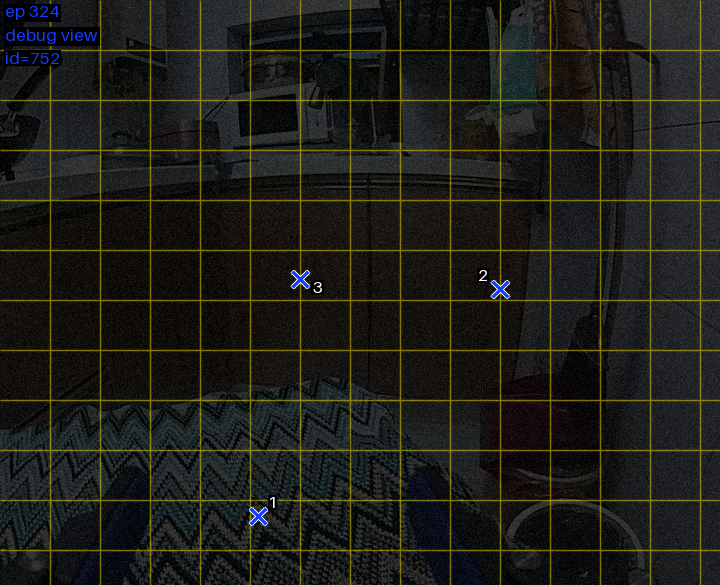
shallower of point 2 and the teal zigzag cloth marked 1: the teal zigzag cloth marked 1
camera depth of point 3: 129.8 cm
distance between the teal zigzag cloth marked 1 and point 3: 98.4 cm
